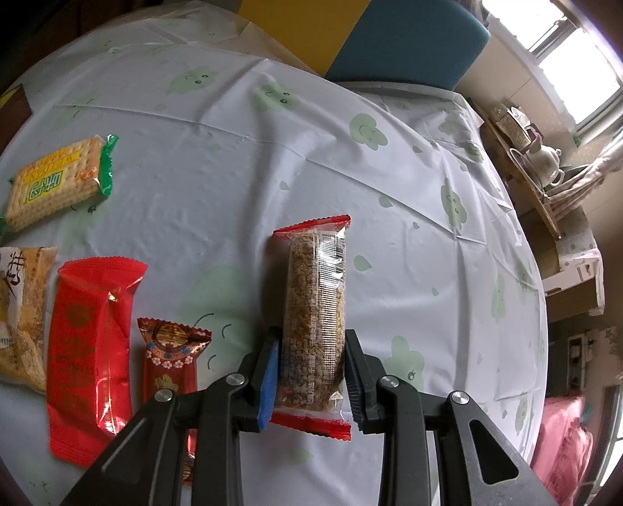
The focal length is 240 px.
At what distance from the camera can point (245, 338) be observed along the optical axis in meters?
0.118

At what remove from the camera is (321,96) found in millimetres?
212

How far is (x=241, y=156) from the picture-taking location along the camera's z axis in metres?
0.153

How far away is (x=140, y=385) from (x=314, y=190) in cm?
16.3

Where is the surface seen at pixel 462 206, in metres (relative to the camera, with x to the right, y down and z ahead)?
(0.182, -0.078, 0.234)

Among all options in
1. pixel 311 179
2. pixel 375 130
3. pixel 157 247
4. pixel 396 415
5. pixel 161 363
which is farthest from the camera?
pixel 375 130

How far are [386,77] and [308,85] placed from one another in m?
0.562

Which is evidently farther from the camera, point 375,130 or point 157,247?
point 375,130

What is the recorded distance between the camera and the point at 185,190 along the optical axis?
0.130m

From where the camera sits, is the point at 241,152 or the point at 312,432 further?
the point at 241,152

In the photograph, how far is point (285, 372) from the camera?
101 millimetres

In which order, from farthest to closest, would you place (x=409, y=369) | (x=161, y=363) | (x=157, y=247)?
(x=409, y=369) > (x=157, y=247) > (x=161, y=363)

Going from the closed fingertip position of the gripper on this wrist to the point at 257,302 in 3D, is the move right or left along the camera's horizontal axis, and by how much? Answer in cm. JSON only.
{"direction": "left", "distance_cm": 2.9}

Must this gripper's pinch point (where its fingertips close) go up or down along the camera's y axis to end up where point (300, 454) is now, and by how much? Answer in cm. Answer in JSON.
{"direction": "down", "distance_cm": 6.3}

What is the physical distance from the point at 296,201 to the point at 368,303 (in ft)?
0.269

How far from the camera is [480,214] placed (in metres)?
0.247

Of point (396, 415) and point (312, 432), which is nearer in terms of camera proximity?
point (396, 415)

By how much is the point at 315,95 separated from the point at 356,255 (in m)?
0.188

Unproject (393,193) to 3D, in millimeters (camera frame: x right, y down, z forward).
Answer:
(74, -70, 194)

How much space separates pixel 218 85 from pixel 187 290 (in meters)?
0.203

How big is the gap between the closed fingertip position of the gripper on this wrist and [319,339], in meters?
0.026

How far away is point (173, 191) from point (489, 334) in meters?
0.300

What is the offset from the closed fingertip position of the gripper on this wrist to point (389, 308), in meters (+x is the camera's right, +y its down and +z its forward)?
(0.053, -0.012, 0.025)

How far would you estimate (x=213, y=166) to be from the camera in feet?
0.467

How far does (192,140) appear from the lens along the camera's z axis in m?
0.143

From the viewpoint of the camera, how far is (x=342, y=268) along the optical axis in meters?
0.124

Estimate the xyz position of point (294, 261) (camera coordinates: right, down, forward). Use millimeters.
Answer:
(-7, -5, 120)
